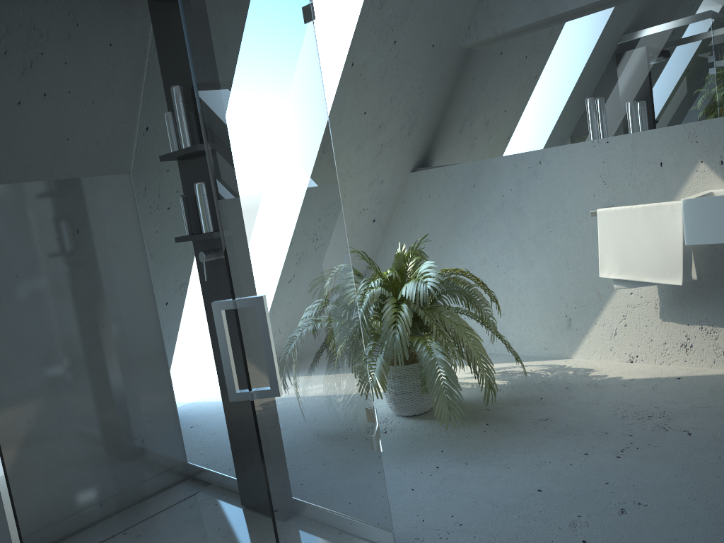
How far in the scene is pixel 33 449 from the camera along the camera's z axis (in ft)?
7.76

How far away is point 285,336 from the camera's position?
1107mm

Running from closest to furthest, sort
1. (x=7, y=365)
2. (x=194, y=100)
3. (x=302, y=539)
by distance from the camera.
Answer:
1. (x=302, y=539)
2. (x=194, y=100)
3. (x=7, y=365)

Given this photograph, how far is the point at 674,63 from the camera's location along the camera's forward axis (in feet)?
10.2

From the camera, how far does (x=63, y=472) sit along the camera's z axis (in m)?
2.44

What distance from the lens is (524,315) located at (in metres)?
3.83

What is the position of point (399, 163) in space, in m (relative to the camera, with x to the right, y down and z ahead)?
(0.25, -0.70, 4.06)

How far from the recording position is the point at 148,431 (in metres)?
2.70

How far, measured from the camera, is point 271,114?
121 cm

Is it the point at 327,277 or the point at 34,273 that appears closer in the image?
the point at 327,277

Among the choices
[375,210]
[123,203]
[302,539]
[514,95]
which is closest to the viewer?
[302,539]

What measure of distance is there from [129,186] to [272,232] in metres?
1.79

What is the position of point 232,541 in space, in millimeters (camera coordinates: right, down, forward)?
(-458, 952, 2212)

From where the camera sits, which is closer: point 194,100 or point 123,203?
point 194,100

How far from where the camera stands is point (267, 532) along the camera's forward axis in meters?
2.24

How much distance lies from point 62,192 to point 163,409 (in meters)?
1.01

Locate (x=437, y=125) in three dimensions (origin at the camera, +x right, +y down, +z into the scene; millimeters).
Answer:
(493, -956, 4107)

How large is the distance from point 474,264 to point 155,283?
2.06 m

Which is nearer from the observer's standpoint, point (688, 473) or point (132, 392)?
point (688, 473)

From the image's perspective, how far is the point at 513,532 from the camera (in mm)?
1985

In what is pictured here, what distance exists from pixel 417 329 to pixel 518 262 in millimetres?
1101

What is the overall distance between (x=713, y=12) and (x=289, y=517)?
10.2 ft

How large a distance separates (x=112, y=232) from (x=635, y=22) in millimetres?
2742
